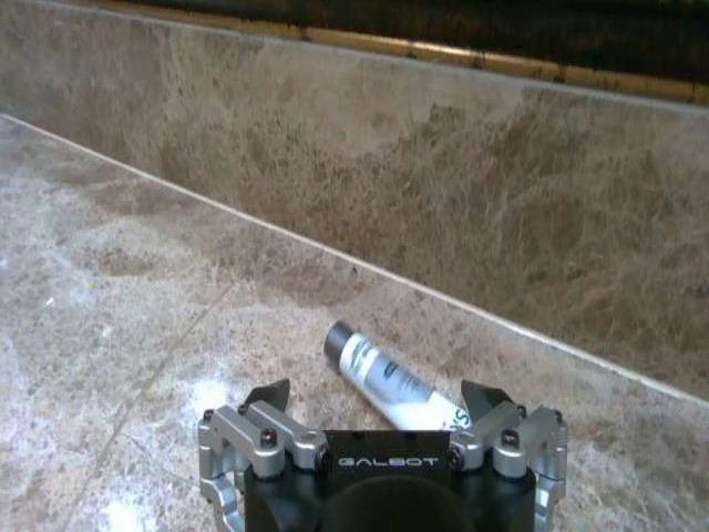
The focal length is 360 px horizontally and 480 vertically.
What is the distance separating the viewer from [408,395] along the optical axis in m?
0.204

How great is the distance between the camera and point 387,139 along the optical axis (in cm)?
22.6

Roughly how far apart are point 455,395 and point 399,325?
0.178 feet

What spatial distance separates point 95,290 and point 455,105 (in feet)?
0.984

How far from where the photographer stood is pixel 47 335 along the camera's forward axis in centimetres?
27.3

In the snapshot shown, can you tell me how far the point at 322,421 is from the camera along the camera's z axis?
0.719ft

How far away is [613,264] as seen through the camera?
195mm

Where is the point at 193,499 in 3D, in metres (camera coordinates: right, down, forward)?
(-0.091, 0.094, 0.198)

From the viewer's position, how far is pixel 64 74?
37.7 cm

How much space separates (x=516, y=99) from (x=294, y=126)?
5.87 inches

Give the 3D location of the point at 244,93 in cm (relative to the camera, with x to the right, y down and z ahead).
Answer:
(-8.4, -10.1, 26.6)

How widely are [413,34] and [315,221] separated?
0.137m

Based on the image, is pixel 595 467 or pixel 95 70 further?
pixel 95 70

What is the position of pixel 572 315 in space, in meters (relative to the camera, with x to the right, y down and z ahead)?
(0.134, 0.019, 0.222)

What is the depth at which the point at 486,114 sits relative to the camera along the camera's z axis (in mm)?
191

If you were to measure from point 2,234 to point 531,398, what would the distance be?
0.479 meters

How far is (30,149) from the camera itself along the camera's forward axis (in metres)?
0.444

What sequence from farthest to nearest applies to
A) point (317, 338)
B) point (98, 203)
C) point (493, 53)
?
point (98, 203) → point (317, 338) → point (493, 53)

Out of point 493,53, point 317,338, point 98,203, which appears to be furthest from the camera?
point 98,203

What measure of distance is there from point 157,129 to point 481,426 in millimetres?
346

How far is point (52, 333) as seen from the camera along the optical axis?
0.899 feet

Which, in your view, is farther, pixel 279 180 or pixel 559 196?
pixel 279 180
